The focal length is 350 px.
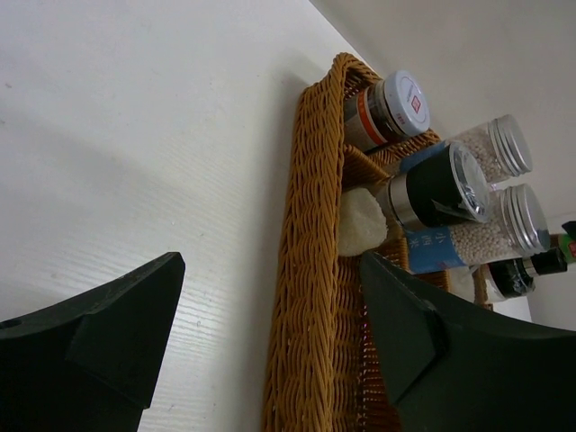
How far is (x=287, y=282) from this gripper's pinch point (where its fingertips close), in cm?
12.7

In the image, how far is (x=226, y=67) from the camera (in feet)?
1.036

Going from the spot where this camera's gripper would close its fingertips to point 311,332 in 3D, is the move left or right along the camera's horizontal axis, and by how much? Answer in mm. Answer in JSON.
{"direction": "right", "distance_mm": 24}

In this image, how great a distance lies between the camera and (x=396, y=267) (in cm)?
11.9

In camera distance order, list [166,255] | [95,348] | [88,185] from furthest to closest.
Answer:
[88,185]
[166,255]
[95,348]

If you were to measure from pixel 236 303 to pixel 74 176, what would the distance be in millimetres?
134

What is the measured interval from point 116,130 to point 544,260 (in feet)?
1.274

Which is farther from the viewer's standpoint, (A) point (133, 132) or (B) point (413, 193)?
(B) point (413, 193)

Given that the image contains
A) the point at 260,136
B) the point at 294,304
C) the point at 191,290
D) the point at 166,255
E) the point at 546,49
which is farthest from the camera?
the point at 546,49

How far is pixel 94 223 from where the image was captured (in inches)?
8.08

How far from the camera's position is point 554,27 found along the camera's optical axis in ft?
1.529

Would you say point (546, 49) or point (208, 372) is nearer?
point (208, 372)

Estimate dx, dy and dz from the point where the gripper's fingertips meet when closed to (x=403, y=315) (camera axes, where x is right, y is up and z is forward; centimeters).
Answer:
(3.8, -0.9, -5.6)

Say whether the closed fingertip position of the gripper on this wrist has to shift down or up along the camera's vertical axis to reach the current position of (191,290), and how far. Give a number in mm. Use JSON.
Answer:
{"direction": "down", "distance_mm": 30}

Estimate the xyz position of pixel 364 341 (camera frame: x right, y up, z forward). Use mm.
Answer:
(76, -109, 317)

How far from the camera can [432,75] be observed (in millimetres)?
569

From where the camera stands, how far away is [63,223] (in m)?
0.194

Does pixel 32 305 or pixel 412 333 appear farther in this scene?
pixel 32 305

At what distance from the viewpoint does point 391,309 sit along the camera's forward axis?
0.341ft

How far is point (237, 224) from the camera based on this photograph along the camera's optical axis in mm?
275

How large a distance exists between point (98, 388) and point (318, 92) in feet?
1.049

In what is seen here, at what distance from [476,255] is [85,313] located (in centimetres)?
30.3

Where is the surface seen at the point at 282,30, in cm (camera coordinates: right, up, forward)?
(0.1, 21.6, 39.4)

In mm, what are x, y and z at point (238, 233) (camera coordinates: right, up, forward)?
(-33, -10, 274)

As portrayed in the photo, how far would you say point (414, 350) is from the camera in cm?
8.6

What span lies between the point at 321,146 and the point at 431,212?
106 mm

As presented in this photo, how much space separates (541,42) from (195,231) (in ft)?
1.807
